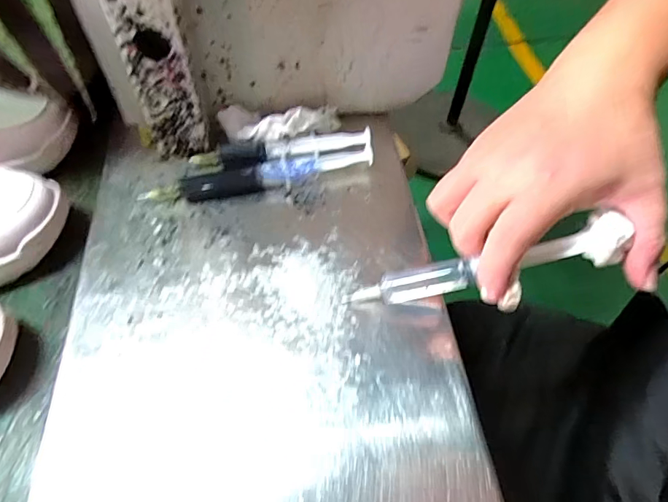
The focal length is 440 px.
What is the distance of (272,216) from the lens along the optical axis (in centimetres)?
33.1

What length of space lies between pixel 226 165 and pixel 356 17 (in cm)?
14.8

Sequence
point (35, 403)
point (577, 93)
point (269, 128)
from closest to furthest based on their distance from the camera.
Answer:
point (577, 93) < point (35, 403) < point (269, 128)

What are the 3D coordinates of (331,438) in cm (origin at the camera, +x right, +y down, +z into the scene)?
(-0.1, 10.5, 24.7)

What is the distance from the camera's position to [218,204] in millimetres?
333

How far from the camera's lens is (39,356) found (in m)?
0.292

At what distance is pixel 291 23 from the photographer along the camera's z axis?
319 mm

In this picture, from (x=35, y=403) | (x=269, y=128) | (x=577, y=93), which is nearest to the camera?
(x=577, y=93)

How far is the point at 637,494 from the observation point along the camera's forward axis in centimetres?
24.2

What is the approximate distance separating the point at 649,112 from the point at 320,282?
208 mm

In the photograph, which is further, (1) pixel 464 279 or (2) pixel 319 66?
(2) pixel 319 66

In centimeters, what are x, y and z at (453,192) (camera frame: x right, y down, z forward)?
(7.3, -3.6, 27.0)

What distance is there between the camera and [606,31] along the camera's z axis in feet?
0.855

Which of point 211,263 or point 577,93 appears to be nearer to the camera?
point 577,93

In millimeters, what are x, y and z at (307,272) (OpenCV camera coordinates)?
(-18, 15, 301)

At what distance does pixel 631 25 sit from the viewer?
0.253 metres

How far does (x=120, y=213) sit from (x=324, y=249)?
15.3 cm

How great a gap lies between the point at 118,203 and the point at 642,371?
1.271 feet

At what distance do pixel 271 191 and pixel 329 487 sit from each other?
0.679ft

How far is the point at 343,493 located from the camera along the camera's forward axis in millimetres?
231

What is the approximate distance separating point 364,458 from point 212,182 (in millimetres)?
217

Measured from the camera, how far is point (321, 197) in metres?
0.341

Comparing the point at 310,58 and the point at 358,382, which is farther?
the point at 310,58
